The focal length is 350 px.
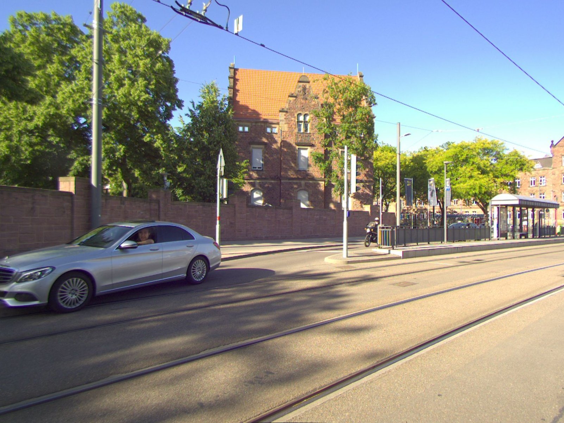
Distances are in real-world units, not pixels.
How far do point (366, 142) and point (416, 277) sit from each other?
92.0 feet

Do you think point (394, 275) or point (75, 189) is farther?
point (75, 189)

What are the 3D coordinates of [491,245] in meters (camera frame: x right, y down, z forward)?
(11.76, 1.81, 19.15)

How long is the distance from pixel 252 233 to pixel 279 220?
2.41m

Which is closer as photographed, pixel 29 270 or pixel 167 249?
pixel 29 270

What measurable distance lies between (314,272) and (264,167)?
31.7 meters

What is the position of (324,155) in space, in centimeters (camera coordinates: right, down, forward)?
(507, -640, 4148)

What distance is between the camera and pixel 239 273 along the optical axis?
9.35 meters

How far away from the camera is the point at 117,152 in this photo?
2769 cm

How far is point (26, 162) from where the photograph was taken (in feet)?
106

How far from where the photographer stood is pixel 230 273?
30.6 ft

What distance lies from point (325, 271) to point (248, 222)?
12.2 meters

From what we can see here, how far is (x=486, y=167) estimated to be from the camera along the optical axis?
47.1 m

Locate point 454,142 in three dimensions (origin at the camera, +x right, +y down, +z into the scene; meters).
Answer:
(24.15, -9.34, 48.19)

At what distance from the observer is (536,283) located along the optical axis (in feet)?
26.6

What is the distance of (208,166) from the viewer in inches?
868

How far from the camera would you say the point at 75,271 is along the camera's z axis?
19.8 ft

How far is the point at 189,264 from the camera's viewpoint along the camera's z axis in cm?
803

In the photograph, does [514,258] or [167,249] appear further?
[514,258]

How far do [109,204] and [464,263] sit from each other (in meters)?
13.9

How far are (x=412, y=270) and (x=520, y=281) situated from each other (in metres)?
2.65

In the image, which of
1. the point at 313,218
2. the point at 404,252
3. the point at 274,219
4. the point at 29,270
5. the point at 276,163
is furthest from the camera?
the point at 276,163

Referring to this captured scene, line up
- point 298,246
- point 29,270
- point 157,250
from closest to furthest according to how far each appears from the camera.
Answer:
point 29,270 → point 157,250 → point 298,246
